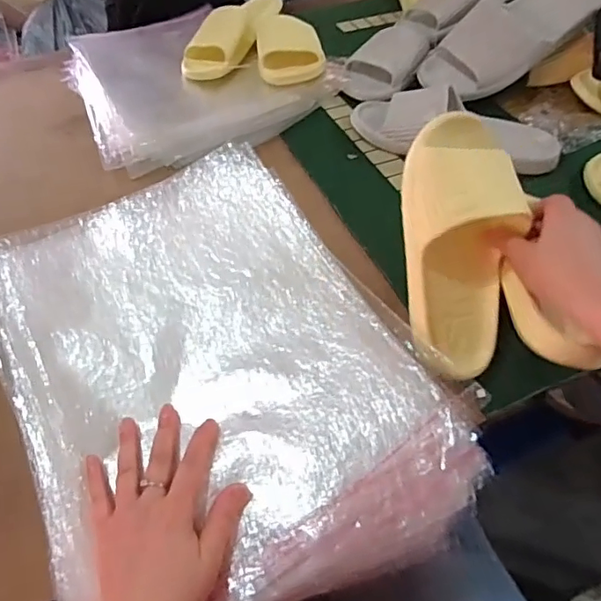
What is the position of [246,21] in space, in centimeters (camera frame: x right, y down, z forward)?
(-9.4, -48.8, 92.6)

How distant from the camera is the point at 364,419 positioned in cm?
46.3

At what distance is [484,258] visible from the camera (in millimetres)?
556

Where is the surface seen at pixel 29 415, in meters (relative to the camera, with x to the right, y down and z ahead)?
(-0.234, 0.100, 0.453)

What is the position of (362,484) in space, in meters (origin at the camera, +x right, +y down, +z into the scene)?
(0.047, 0.142, 0.435)

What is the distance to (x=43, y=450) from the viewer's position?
0.444m

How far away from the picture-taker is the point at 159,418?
1.557ft

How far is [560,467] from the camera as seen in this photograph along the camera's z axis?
4.110 feet

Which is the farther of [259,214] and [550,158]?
[550,158]

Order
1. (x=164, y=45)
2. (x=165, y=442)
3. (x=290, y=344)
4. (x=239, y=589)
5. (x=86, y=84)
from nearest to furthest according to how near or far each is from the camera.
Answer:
(x=239, y=589) → (x=165, y=442) → (x=290, y=344) → (x=86, y=84) → (x=164, y=45)

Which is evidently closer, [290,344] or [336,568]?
[336,568]

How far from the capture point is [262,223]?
23.15 inches

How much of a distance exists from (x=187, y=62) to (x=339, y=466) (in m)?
0.758

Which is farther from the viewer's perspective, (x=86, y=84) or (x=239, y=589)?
(x=86, y=84)

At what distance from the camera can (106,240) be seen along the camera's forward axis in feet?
1.846

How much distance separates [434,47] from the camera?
2.944 feet

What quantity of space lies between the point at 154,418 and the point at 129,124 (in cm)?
50.1

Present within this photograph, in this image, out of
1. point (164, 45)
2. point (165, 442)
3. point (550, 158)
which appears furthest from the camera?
point (164, 45)

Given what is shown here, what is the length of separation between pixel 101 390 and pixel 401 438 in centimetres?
26.4

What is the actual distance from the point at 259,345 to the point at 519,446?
38.88 inches

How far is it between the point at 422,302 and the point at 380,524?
198 millimetres

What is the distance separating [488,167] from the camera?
1.652ft

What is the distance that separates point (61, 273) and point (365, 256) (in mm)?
348
